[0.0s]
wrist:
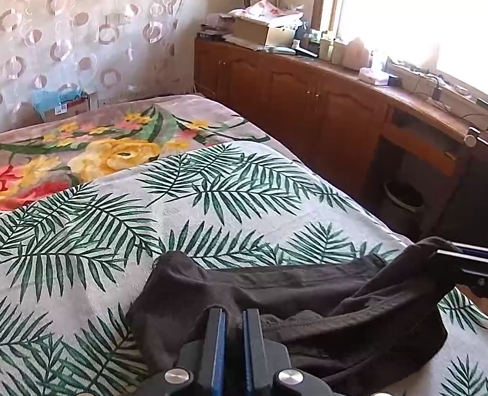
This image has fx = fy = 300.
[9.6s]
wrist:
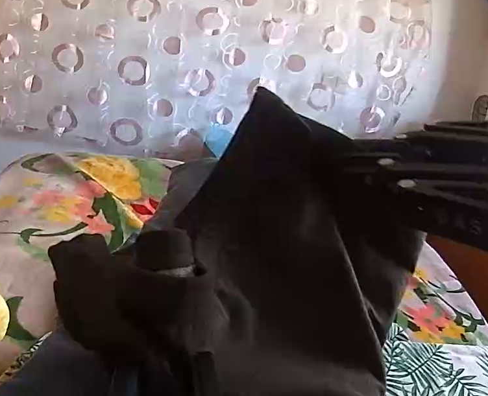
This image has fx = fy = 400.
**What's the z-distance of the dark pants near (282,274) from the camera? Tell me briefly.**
Roughly 170 mm.

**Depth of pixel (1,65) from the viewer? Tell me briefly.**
Around 1603 mm.

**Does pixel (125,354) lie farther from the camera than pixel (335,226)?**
Nope

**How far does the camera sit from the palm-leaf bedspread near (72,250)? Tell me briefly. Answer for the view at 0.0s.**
Looks like 245 mm.

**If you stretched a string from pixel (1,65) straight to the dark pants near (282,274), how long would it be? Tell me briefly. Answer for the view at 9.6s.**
About 1963 mm.

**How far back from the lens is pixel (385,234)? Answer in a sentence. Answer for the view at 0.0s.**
Pixel (385,234) sits about 314 mm away.

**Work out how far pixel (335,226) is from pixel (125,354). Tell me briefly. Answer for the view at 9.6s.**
Approximately 120 mm.

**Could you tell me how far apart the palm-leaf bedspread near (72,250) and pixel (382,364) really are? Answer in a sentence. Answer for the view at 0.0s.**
They're about 281 mm apart.

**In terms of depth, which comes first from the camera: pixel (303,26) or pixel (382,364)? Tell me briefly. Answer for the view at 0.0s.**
pixel (382,364)

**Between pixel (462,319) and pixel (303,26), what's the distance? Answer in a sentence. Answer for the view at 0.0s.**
It comes to 1860 mm.

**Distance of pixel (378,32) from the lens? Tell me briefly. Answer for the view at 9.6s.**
1900 mm, roughly.

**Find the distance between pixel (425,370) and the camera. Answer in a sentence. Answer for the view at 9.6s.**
The camera is 364 mm from pixel (425,370).

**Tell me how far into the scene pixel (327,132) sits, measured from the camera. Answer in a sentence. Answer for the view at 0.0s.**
It's about 1409 mm away.

